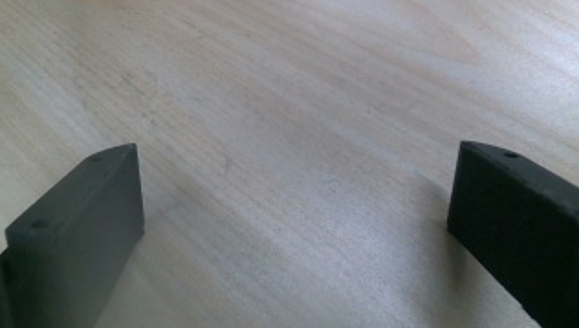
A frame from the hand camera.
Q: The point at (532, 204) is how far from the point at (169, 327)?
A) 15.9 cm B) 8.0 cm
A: B
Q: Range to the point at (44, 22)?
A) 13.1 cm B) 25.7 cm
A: A
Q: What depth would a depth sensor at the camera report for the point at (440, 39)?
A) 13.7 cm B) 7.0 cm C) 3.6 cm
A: A
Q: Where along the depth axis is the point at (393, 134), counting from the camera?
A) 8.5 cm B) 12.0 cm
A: B
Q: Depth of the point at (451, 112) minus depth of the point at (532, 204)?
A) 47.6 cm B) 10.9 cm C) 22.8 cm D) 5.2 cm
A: D
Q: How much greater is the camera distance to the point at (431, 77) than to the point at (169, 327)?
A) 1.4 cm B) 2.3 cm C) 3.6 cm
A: C
